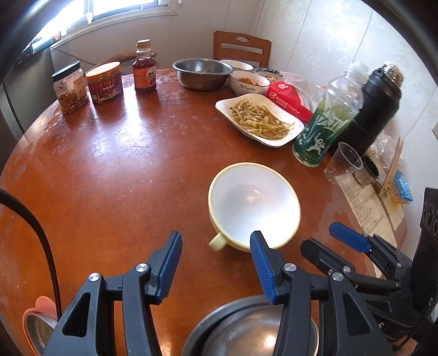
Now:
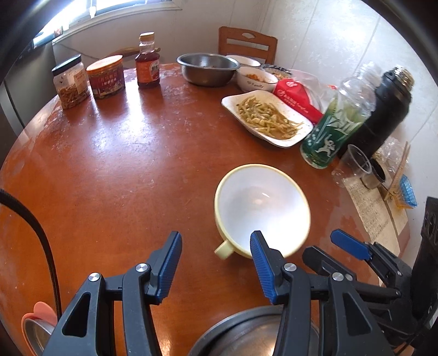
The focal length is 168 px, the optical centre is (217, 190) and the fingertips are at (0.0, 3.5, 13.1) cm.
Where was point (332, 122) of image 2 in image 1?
[321, 121]
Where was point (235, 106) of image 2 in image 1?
[228, 109]
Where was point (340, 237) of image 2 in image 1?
[339, 230]
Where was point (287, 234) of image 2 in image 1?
[278, 227]
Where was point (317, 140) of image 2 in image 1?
[307, 139]
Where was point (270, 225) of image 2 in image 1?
[262, 220]
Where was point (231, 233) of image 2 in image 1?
[225, 228]
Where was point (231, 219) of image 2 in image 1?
[225, 215]
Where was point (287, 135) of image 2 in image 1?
[279, 136]
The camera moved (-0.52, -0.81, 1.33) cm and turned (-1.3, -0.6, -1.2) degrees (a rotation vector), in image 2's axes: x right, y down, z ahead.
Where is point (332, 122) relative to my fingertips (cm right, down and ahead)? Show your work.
Same point in image 1: (321, 121)
Lens distortion: too large to triangulate
Estimated depth ≈ 20.6 cm
Right of the camera ≈ 18.5 cm
Down from the camera ≈ -10.9 cm
Offset = (right, down, depth) − fingertips = (18.5, -10.9, 20.6) − (0.0, 3.5, 13.1) = (18.5, -14.4, 7.5) cm
Between the fingers? no
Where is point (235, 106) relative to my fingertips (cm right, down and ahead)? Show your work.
Same point in image 1: (228, 109)
Lens distortion: small
Corrected for the turn = (228, 109) rotated by (1.3, 0.6, 1.2) degrees = (232, 104)
Shift in x = 232 − 235 = -3 px, too small to triangulate
Estimated depth ≈ 30.2 cm
Right of the camera ≈ 3.5 cm
Down from the camera ≈ -16.8 cm
Offset = (right, down, depth) − fingertips = (3.5, -16.8, 30.2) − (0.0, 3.5, 13.1) = (3.5, -20.3, 17.1) cm
Between the fingers? no
